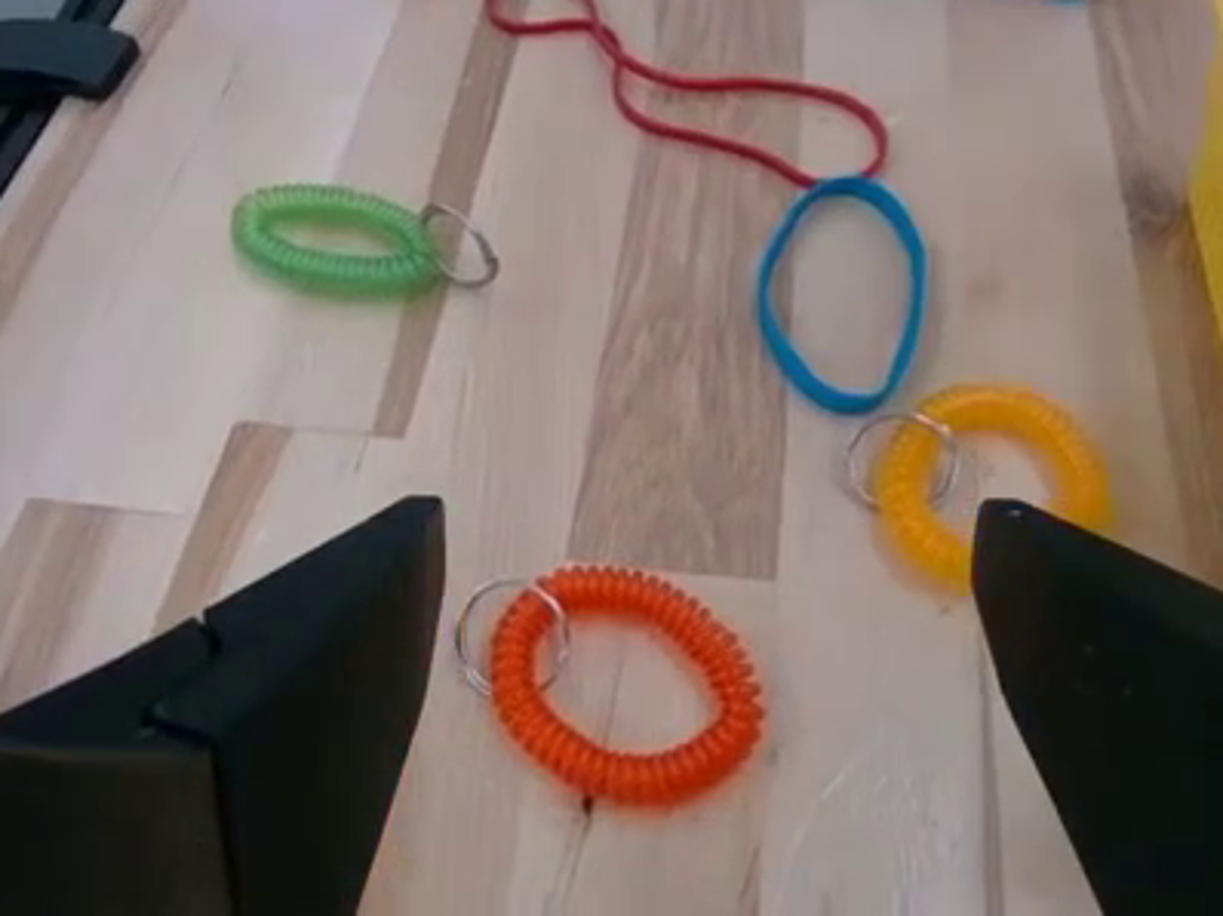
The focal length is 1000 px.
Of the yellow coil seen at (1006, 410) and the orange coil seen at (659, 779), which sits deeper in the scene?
The yellow coil is further.
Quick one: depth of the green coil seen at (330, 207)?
The green coil seen at (330, 207) sits about 27.5 cm away.
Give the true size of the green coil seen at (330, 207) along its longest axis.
I'd say 5.4 cm.
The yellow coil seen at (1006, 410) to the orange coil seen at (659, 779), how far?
Close to 11.4 cm.
